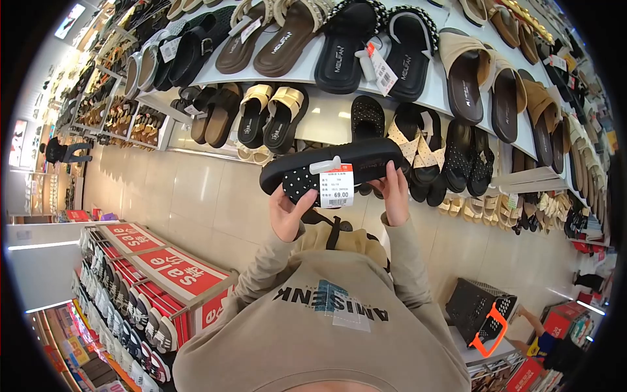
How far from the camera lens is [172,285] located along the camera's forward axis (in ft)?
2.981

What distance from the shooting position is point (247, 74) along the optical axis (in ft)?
0.905

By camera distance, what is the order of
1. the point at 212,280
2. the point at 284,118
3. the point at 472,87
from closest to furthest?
the point at 472,87, the point at 284,118, the point at 212,280

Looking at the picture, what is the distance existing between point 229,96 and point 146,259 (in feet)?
4.322

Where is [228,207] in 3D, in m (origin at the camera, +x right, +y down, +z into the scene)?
(-0.720, 0.066, 1.526)

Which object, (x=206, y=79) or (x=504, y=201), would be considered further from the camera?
(x=504, y=201)

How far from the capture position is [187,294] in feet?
2.923

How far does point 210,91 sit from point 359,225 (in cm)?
124.8

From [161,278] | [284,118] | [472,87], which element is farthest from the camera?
[161,278]

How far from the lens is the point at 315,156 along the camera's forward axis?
28.5cm

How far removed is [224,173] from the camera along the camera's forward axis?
1548 millimetres

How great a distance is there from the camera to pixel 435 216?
1276 millimetres

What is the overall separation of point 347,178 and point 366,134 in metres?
0.310

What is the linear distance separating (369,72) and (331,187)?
176 mm

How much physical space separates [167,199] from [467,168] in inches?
89.75

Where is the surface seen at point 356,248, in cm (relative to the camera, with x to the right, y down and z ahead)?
(10.1, 12.7, 51.2)

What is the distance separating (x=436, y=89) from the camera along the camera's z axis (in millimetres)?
238

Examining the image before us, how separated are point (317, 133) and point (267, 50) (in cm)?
34.4

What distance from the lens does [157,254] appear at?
1.172m

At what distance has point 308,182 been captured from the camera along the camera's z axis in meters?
0.279

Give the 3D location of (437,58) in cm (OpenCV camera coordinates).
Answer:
(20.6, -24.2, 23.6)

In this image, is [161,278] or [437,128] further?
[161,278]

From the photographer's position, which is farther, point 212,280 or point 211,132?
point 212,280
